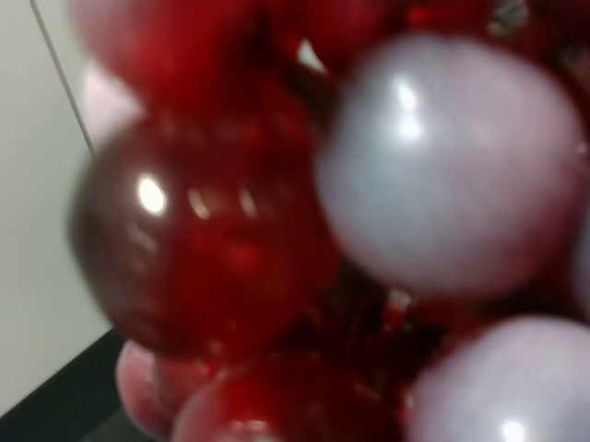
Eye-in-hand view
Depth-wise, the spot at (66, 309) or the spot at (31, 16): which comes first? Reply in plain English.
The spot at (31, 16) sits closer.
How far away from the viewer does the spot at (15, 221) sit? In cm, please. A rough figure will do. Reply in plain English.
The spot at (15, 221) sits about 43cm away.
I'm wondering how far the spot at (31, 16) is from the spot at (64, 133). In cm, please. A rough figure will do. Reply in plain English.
~9cm
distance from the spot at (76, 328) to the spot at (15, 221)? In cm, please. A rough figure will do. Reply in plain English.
approx 12cm
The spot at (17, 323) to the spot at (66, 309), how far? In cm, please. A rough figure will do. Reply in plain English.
approx 4cm
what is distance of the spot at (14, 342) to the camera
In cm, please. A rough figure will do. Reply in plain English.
The spot at (14, 342) sits about 46cm away.
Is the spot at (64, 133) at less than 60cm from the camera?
yes
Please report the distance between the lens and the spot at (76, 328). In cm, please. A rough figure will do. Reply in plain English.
Somewhere near 50cm.
